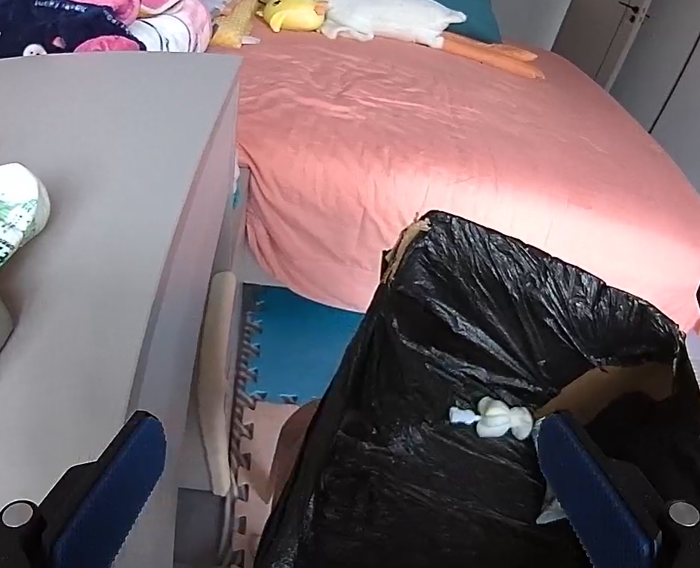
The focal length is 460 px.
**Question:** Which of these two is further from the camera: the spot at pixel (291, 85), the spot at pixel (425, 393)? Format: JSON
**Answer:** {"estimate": "spot at pixel (291, 85)"}

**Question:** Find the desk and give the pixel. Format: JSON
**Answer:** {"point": [114, 182]}

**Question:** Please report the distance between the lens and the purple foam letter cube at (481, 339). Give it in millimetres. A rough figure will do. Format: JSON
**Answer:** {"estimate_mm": null}

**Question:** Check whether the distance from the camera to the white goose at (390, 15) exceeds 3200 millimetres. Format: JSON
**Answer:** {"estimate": false}

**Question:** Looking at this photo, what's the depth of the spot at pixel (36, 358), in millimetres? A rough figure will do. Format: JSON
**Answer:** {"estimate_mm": 171}

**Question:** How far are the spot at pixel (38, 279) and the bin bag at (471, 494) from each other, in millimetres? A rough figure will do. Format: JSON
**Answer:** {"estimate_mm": 462}

